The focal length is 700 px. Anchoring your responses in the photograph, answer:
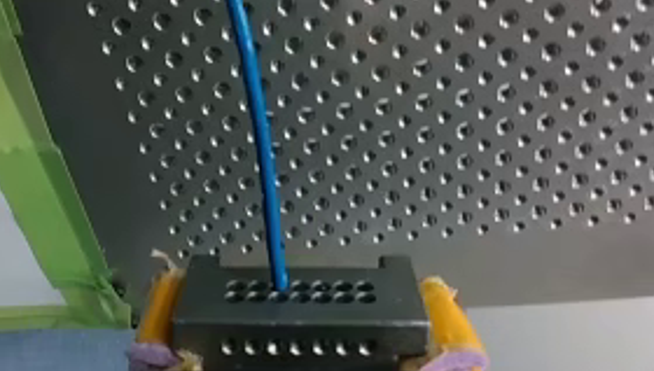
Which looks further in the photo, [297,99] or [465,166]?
[465,166]

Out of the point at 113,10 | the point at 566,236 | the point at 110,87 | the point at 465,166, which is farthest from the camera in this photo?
the point at 566,236

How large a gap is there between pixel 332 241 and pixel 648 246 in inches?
7.14

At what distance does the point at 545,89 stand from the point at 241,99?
5.96 inches

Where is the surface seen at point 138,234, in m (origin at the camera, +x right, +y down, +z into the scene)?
(-0.112, 0.029, 0.415)

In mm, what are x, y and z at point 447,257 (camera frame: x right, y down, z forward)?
(72, 43, 424)

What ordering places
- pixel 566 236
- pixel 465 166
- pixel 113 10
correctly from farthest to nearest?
pixel 566 236 > pixel 465 166 > pixel 113 10

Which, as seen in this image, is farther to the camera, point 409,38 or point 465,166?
point 465,166

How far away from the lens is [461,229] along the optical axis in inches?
16.12

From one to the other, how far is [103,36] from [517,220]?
244 mm

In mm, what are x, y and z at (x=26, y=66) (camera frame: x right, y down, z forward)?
(-149, -59, 344)

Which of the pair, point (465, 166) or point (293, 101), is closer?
point (293, 101)

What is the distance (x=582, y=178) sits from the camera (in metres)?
0.39

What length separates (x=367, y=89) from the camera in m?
0.36

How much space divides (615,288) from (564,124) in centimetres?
13.1

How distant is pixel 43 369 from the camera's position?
0.57 meters

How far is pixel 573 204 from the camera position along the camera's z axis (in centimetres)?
40.0

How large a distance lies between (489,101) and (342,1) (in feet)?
0.30

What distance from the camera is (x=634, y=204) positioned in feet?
1.30

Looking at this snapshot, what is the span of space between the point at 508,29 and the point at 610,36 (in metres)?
0.05

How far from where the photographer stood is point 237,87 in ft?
1.16

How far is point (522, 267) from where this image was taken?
427mm

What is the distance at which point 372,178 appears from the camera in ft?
1.27
